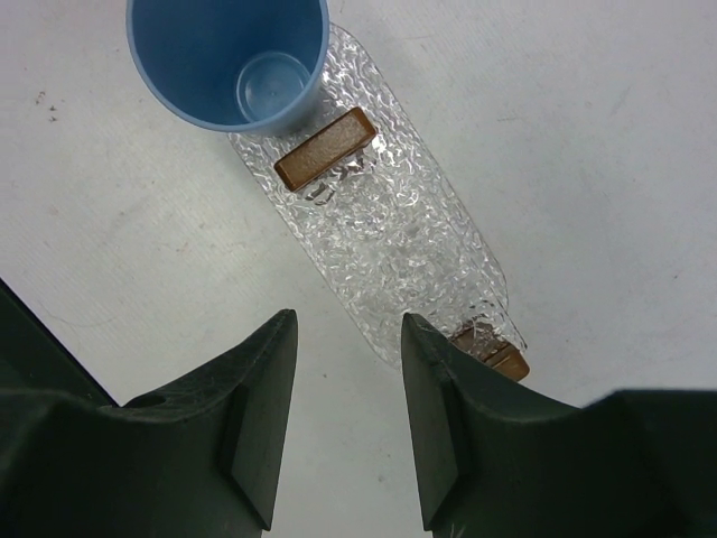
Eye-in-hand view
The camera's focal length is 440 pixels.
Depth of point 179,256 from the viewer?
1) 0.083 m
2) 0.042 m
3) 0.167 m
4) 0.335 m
4)
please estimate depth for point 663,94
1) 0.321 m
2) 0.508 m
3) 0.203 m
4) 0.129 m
1)
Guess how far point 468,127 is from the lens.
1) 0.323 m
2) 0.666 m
1)
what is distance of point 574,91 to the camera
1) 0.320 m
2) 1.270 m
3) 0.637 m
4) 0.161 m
1)
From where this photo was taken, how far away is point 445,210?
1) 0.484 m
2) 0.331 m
2)
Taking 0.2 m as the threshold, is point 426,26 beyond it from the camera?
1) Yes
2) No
1)
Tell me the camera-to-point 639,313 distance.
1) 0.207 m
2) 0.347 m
2)
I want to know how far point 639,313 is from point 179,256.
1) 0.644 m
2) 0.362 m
2)
